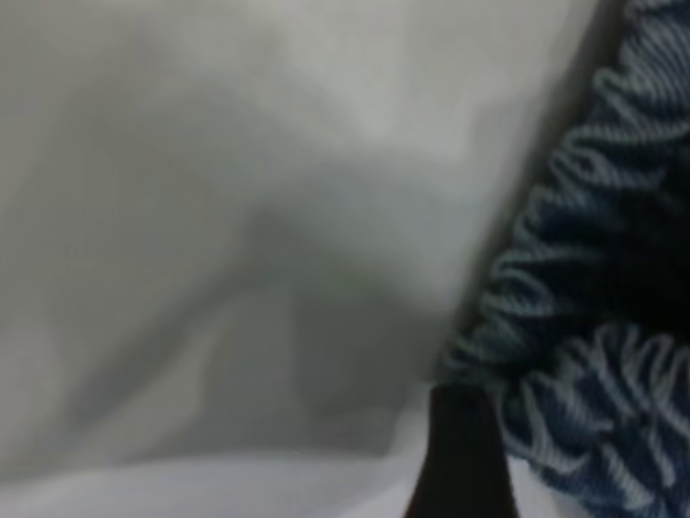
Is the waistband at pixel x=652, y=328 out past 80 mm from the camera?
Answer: yes
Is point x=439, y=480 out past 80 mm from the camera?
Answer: yes
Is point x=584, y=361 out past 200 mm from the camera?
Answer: no
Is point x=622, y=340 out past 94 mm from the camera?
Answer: yes
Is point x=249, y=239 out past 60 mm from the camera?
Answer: yes
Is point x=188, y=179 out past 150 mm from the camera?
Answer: no
